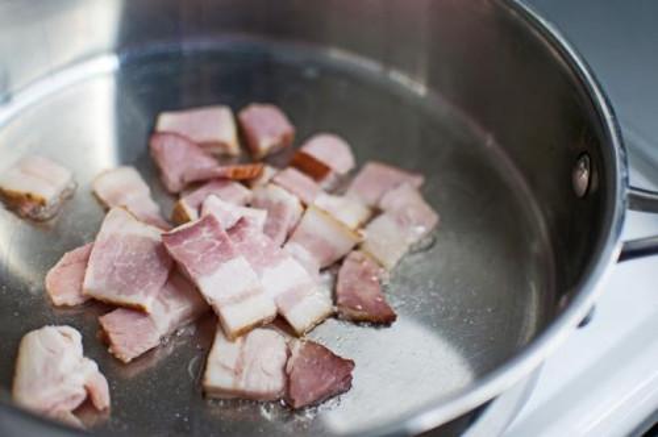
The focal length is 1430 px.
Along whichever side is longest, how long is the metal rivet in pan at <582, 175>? 1.3 cm.
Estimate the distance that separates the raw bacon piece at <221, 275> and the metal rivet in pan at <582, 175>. 11.2 cm.
